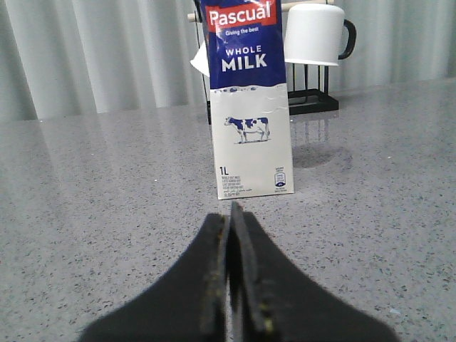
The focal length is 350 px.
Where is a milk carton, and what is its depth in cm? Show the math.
Position in the image: (243, 28)
Edges: (210, 99), (286, 92)
Size in pixels = √((286 - 210)² + (99 - 92)²) = 76 px
Real size ≈ 6.5 cm
Depth = focal length × real size / size in pixels = 350 × 6.5 / 76 = 29.9 cm
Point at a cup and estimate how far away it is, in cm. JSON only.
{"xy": [315, 25], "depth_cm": 52.2}
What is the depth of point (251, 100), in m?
0.298
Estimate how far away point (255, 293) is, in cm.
7.1
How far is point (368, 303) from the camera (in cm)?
20.5
